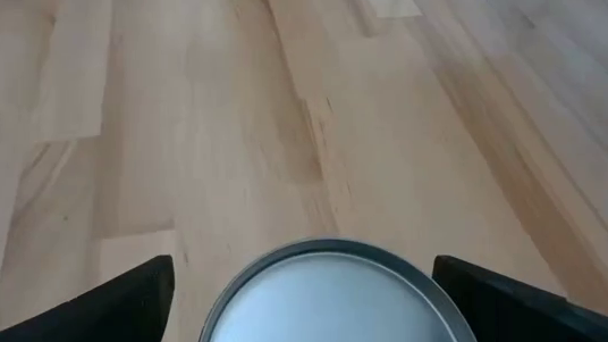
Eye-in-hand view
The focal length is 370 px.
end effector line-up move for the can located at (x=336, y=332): Right by 0.4cm, down by 0.5cm
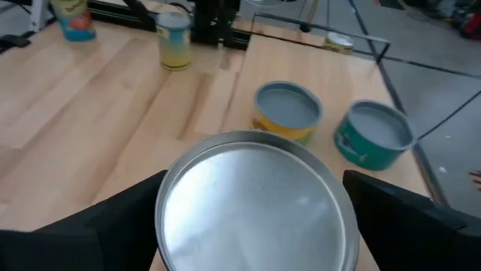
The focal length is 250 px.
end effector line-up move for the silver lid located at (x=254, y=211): Left by 0.5cm, down by 0.4cm
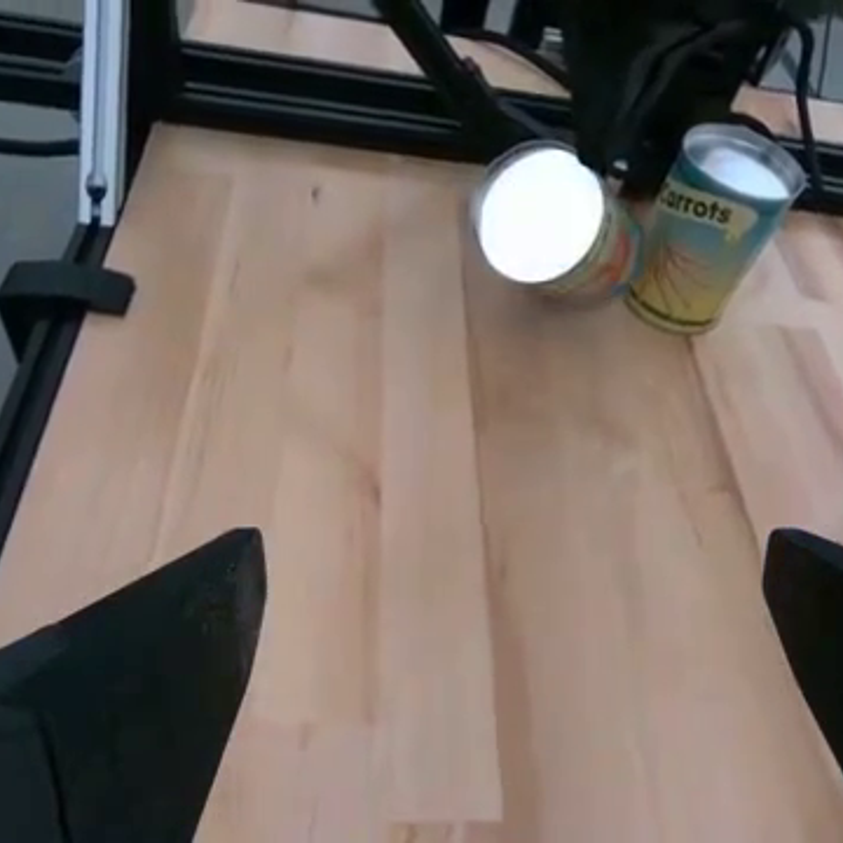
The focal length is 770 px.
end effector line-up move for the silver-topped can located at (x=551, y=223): Right by 3.4cm, up by 1.8cm
